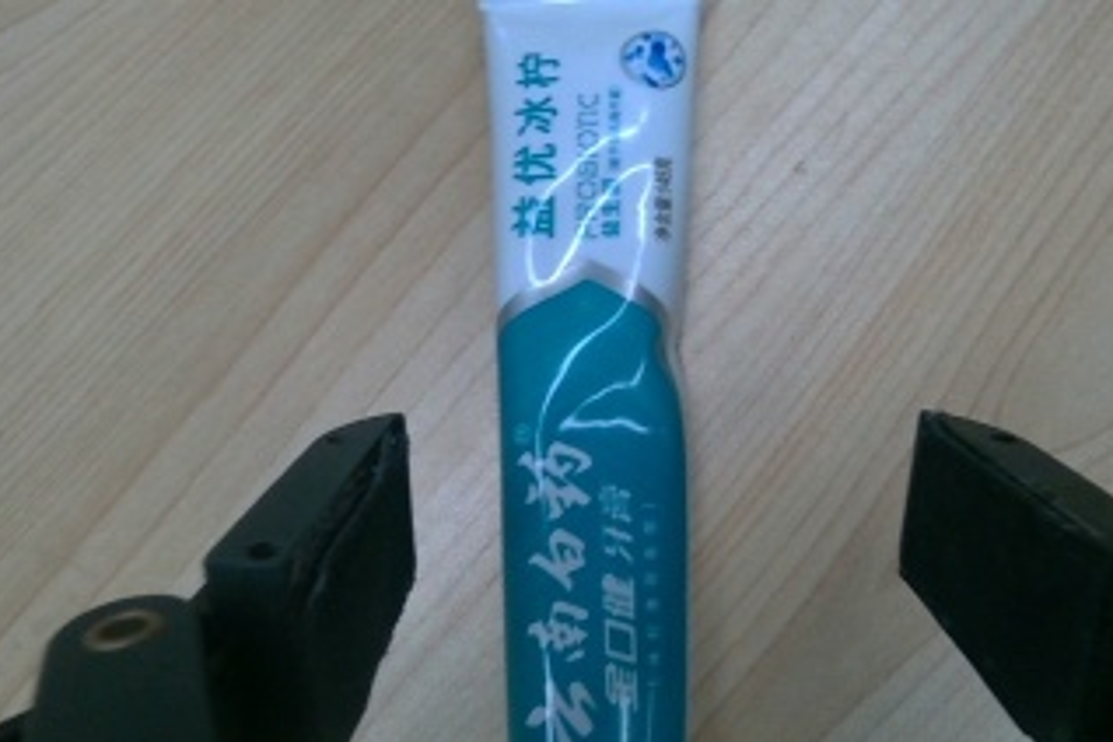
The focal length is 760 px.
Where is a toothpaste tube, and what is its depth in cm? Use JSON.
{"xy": [589, 61], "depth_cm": 14.7}
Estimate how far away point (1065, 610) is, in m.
0.072
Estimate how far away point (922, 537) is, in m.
0.097
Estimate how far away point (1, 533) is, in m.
0.171
